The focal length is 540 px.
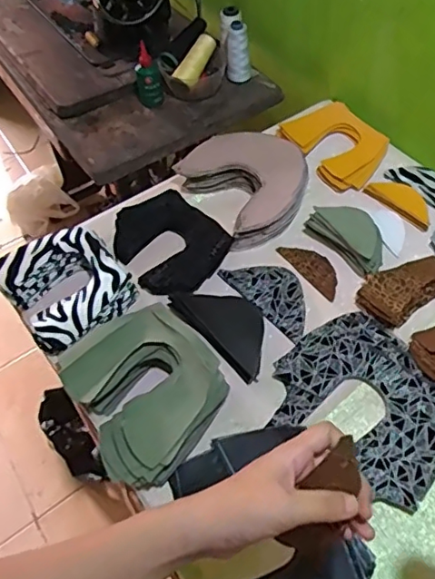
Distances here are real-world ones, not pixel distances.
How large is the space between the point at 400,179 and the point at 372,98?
0.503ft

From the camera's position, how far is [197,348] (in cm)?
63.7

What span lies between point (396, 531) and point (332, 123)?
0.592 meters

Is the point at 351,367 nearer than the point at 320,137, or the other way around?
the point at 351,367

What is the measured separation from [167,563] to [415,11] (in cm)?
68.8

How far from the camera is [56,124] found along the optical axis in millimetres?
968

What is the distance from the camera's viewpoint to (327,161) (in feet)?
2.709

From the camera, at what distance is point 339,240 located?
71.8 centimetres

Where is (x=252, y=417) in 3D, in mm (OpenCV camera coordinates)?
(40, 137, 629)

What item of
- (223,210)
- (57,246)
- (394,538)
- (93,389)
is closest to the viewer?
(394,538)

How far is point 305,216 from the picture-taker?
0.776 m

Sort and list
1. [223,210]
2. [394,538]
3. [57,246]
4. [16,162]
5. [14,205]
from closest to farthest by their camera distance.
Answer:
[394,538] → [57,246] → [223,210] → [14,205] → [16,162]

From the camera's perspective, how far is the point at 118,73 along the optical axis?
0.995 m

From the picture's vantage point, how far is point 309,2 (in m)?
0.819

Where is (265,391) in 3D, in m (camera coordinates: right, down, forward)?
(0.057, 0.112, 0.642)

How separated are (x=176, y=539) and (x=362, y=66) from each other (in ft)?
2.364

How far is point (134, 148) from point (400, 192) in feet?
1.440

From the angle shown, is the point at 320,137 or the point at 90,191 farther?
the point at 90,191

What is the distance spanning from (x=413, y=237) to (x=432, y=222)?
3.5 cm

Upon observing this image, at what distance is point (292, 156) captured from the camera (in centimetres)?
78.8

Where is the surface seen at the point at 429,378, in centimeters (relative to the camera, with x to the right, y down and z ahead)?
(23.9, 9.8, 61.4)

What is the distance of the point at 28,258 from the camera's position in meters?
0.715

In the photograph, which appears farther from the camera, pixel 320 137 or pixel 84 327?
pixel 320 137
